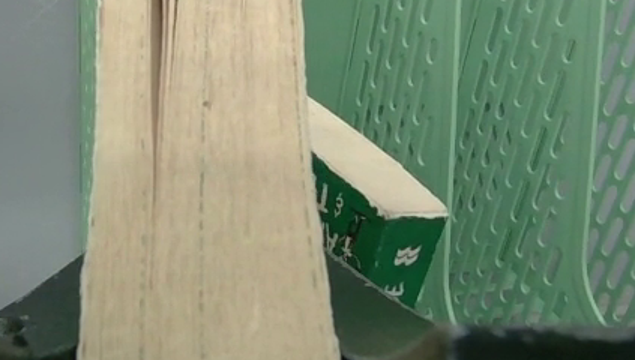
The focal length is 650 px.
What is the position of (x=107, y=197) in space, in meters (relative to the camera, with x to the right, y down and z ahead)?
(-0.022, 0.002, 0.065)

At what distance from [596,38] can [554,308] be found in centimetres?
13.4

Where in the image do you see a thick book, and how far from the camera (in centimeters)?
(207, 218), 6.6 centimeters

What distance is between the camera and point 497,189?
1.323ft

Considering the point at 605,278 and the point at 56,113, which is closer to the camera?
the point at 56,113

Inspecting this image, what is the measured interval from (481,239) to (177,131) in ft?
1.226

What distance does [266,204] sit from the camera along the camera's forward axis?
0.068m

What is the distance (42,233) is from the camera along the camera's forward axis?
10.8cm

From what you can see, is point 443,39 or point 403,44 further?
point 403,44

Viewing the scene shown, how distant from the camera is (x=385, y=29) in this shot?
1.183 feet

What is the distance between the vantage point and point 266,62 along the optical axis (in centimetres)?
7.8

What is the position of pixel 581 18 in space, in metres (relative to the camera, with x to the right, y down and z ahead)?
(0.124, -0.078, 0.326)

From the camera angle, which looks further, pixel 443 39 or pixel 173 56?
pixel 443 39

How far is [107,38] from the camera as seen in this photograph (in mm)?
73

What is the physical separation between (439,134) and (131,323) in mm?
266

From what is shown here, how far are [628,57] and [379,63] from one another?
139 mm

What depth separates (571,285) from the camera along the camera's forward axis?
339 mm

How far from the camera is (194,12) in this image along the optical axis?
78 millimetres

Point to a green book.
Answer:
(373, 225)
